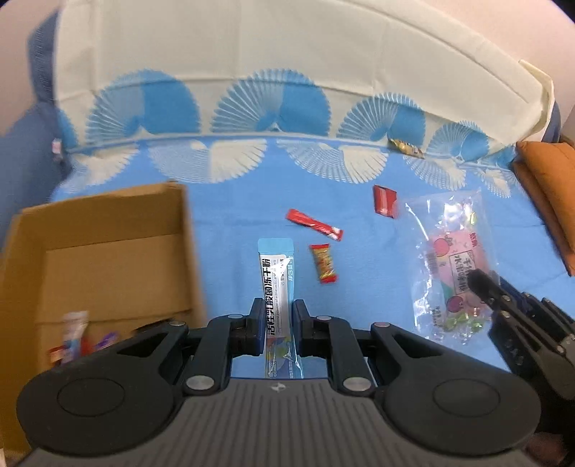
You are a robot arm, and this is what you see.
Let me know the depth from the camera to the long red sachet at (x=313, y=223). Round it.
Approximately 0.47 metres.
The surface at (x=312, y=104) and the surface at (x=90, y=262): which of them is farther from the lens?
The surface at (x=312, y=104) is the farther one.
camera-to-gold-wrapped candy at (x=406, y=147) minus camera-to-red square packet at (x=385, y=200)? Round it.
Roughly 0.10 metres farther from the camera.
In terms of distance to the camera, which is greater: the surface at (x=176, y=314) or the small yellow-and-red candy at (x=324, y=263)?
Farther: the small yellow-and-red candy at (x=324, y=263)
